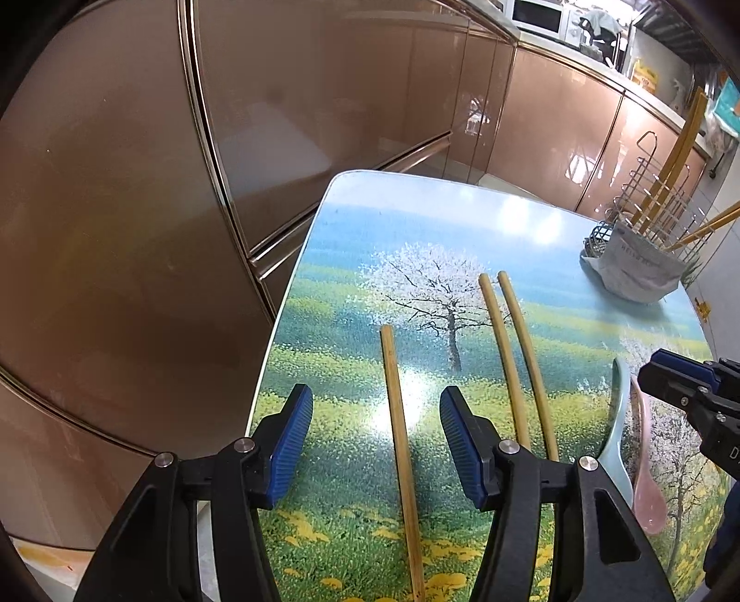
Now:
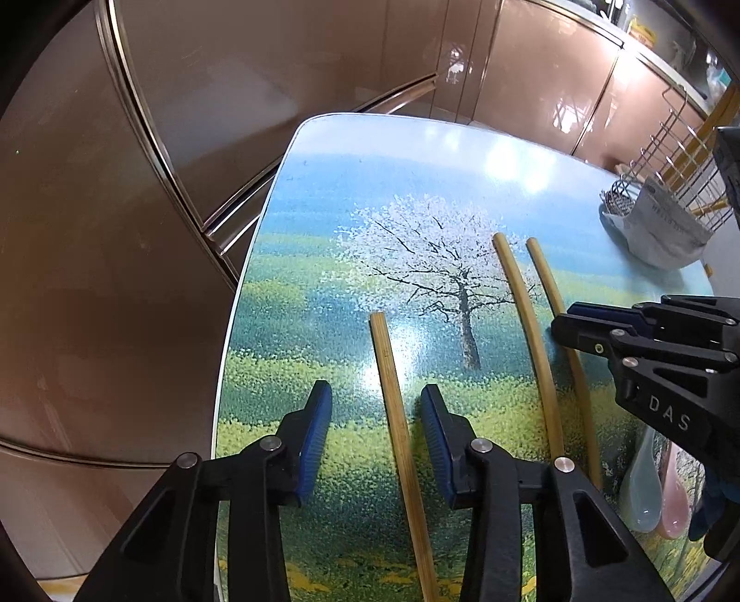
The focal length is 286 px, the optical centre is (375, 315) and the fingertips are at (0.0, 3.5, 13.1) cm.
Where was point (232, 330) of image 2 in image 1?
[277, 331]
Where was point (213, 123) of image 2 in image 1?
[254, 168]
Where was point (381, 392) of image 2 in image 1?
[385, 380]
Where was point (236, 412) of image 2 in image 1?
[274, 388]
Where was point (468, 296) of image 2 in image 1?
[455, 319]
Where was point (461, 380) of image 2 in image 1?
[445, 377]
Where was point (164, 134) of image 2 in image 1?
[225, 167]
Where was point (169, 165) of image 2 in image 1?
[229, 195]
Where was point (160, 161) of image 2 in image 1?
[222, 190]
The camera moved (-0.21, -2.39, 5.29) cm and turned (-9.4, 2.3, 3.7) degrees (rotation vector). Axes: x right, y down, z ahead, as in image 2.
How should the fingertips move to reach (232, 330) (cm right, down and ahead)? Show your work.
In image 1: (277, 331)
Lens distortion: small
Without the rotation = (277, 331) rotated by (9.4, -2.3, -3.7) degrees = (263, 291)
Shift in y = 291 − 330 = -39 px
Pixels from centre = 291 − 315 = -24 px
Depth = (focal length × move down − pixels from centre × move ahead) / shift = (286 × (-2.39) − (-24) × 5.29) / (-39) = (-683.54 − (-126.96)) / (-39) = -556.58 / (-39) = 14.3 cm
Right of the camera ≈ -7.9 cm
Down from the camera ≈ 0.8 cm
From the fingertips = (right, down, depth) − fingertips = (-7.9, 0.8, 14.3) − (0.0, 3.5, 13.1) = (-7.9, -2.7, 1.2) cm
Between the fingers? no
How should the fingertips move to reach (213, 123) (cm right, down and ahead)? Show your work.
In image 1: (254, 168)
Lens distortion: too large to triangulate
Depth ≈ 15.4 cm
Right of the camera ≈ -12.4 cm
Down from the camera ≈ -14.6 cm
From the fingertips = (right, down, depth) − fingertips = (-12.4, -14.6, 15.4) − (0.0, 3.5, 13.1) = (-12.4, -18.1, 2.3) cm
Between the fingers? no
